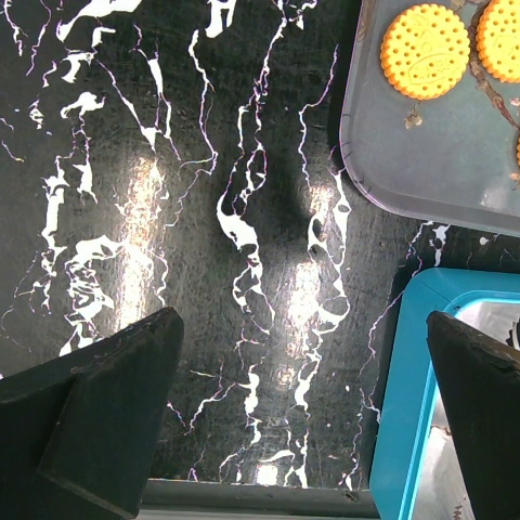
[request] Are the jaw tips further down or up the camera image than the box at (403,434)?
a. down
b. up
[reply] b
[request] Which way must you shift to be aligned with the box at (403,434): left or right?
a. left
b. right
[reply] b
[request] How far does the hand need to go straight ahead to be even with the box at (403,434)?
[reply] 5mm
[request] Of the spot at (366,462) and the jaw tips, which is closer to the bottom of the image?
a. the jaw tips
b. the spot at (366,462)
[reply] b
